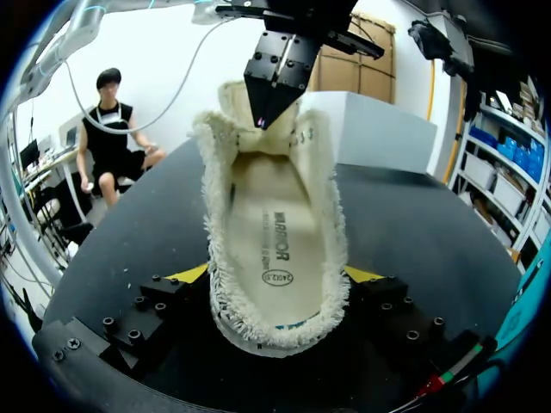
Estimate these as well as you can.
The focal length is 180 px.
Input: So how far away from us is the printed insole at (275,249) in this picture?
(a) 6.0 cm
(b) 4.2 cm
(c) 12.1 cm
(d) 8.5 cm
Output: c
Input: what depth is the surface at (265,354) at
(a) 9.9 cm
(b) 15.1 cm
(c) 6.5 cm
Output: c
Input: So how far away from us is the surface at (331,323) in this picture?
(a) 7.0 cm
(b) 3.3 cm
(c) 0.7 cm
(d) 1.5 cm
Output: a
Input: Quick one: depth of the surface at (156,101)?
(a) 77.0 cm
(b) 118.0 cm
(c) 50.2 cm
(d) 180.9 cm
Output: b
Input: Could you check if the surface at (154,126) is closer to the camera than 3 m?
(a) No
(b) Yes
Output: b
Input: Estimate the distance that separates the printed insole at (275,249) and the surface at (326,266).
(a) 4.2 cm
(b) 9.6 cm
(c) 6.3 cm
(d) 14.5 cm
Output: a
